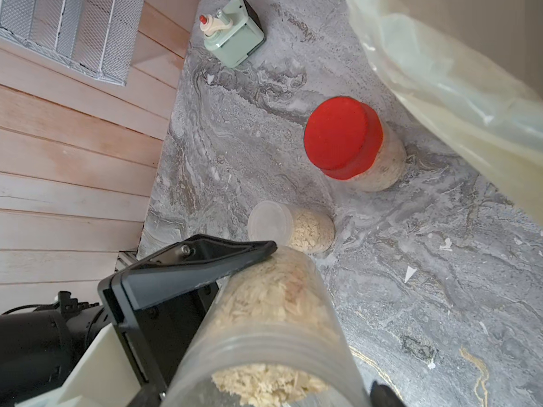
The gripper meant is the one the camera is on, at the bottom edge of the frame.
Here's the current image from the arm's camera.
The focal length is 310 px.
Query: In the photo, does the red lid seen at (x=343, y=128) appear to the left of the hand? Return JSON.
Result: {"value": false}
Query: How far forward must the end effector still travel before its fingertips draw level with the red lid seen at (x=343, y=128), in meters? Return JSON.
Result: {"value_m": 0.228}
